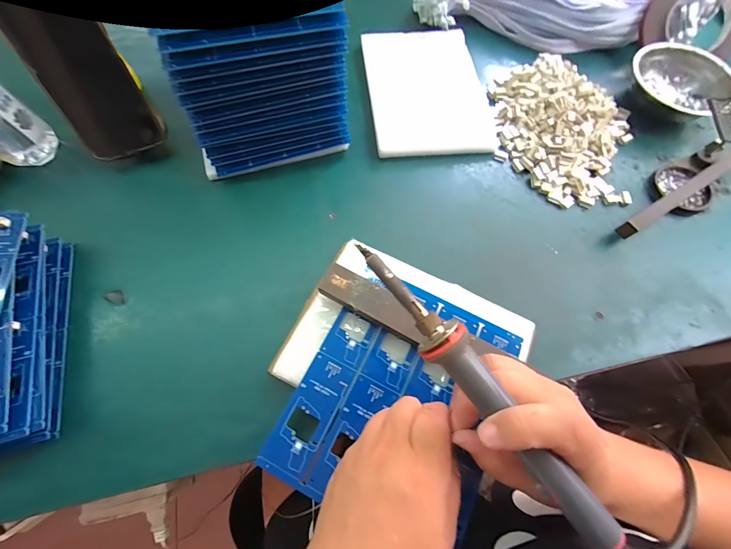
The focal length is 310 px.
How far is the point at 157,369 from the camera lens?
0.946 feet

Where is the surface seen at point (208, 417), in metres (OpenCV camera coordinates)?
(-0.140, 0.128, 0.276)

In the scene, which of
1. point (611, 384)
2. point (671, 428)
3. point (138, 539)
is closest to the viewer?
point (671, 428)

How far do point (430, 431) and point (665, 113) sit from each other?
48.7 cm

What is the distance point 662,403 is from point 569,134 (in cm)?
76.4

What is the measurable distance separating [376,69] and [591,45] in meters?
0.32

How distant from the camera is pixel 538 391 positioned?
0.17 m

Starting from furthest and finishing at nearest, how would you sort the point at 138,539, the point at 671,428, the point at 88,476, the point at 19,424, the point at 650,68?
the point at 138,539, the point at 671,428, the point at 650,68, the point at 88,476, the point at 19,424

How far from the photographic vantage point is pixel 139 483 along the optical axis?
0.850 feet

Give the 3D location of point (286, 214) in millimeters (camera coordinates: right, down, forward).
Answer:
(-89, -68, 352)

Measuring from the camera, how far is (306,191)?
1.187 feet

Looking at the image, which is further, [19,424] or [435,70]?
[435,70]

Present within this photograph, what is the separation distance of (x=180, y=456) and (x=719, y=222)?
23.98 inches

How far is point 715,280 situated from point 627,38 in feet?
1.17

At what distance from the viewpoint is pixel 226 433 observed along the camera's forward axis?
0.886 ft

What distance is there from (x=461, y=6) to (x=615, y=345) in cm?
48.3

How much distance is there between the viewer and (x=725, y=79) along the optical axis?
0.38m

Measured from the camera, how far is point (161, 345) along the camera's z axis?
29.4 centimetres

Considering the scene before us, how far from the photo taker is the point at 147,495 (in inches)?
12.22

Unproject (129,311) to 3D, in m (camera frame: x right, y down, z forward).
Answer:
(-0.229, 0.036, 0.300)

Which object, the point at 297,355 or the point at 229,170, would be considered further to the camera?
the point at 229,170

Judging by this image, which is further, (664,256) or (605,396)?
(605,396)

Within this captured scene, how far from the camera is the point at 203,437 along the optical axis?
0.27 metres
